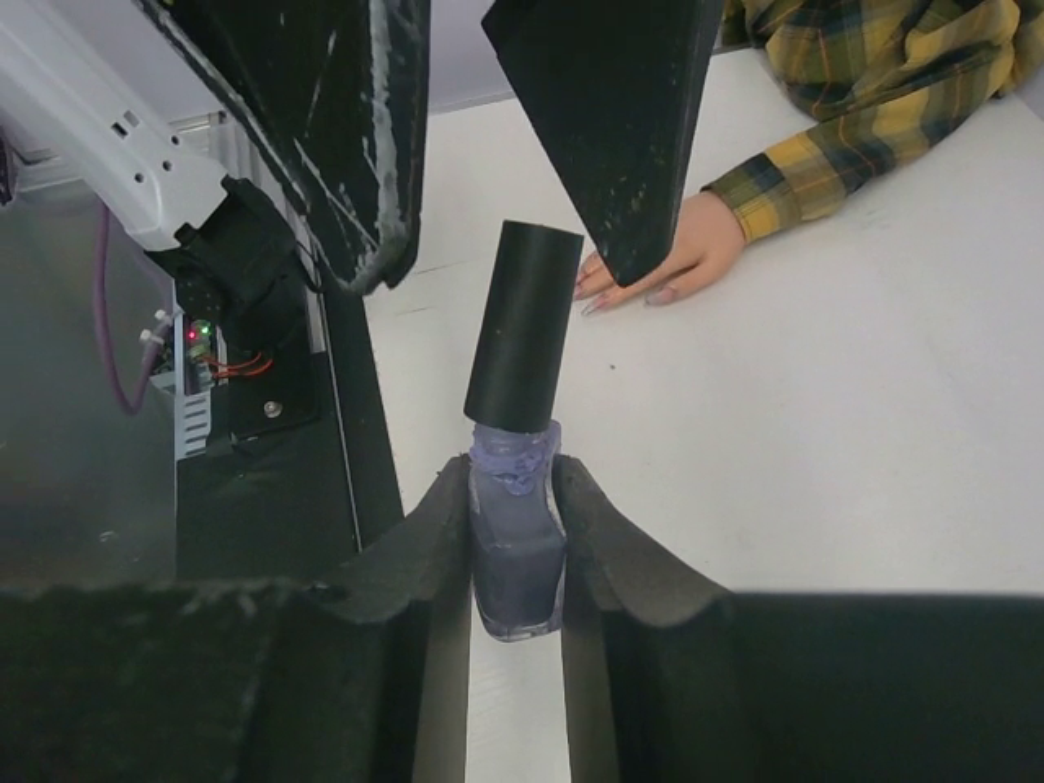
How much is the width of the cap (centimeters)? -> 1.5 centimetres
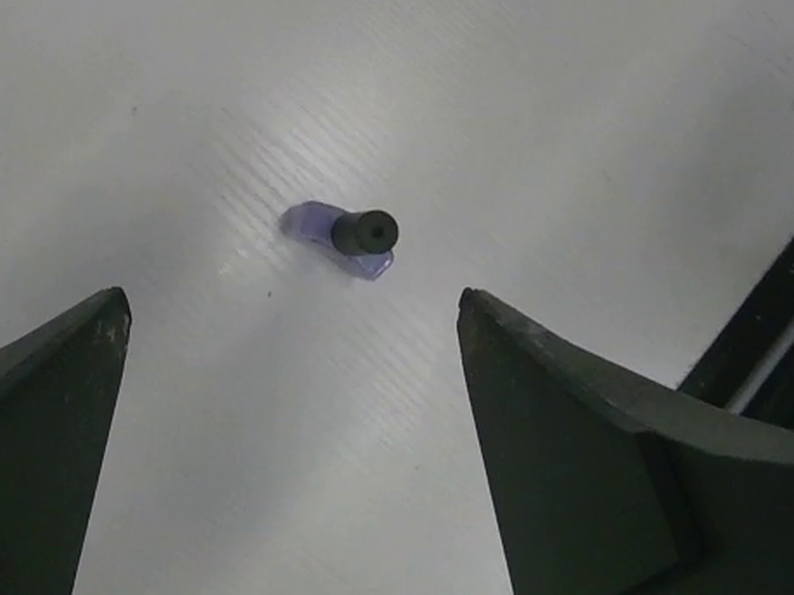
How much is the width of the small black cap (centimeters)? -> 1.4 centimetres
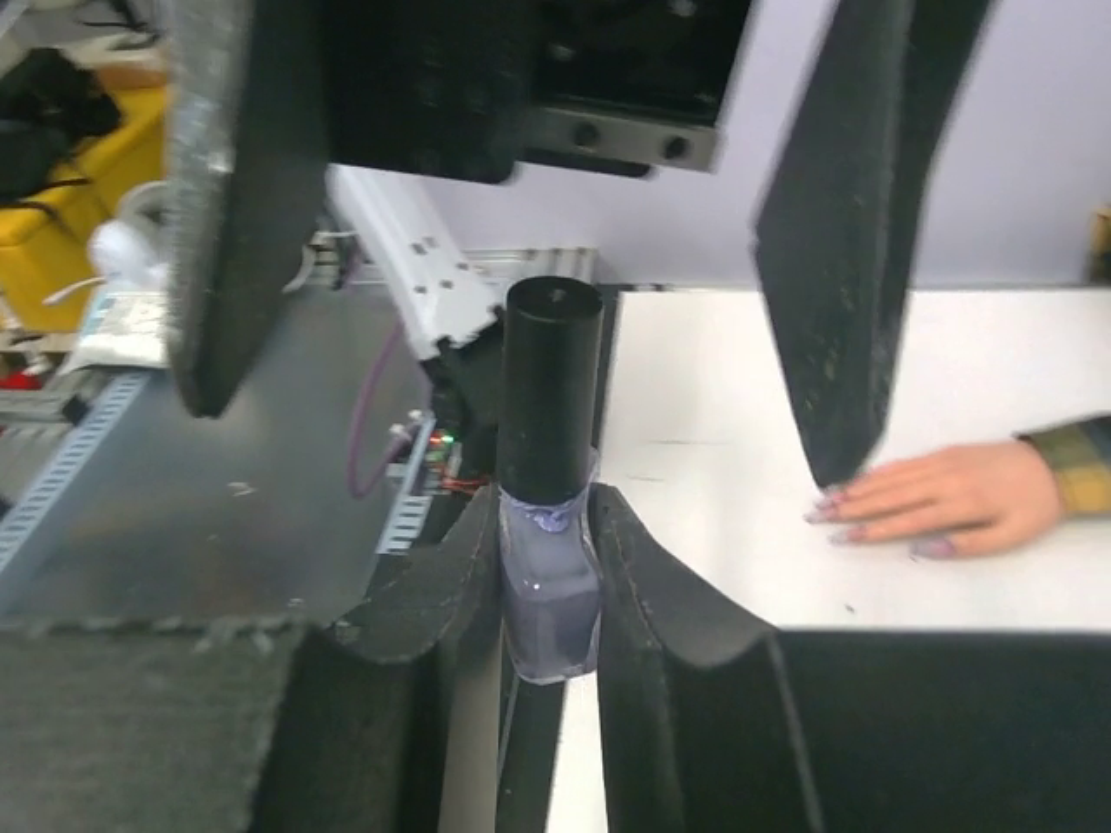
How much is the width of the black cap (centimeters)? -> 1.4 centimetres
